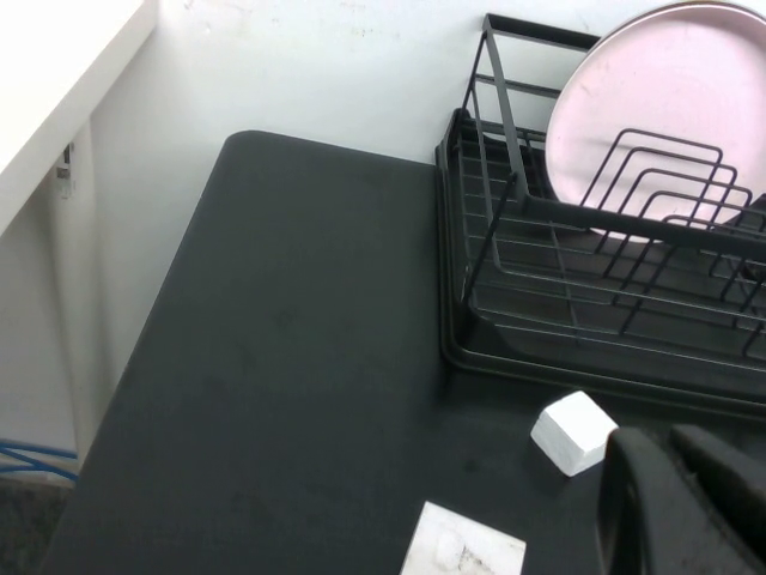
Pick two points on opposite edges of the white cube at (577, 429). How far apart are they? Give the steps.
True size ≈ 4.3 cm
Edge pixels: (548, 458), (599, 408)
Size in the image = √((599 - 548)² + (458 - 408)²) = 71 px
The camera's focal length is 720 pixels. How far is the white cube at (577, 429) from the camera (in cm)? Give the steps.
Depth = focal length · true size / size in the image = 720 · 4.3 / 71 = 43.6 cm
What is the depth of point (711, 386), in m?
0.492
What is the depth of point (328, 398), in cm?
44.3
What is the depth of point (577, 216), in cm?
40.0
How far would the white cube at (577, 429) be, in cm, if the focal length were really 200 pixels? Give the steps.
Depth = focal length · true size / size in the image = 200 · 4.3 / 71 = 12.1 cm
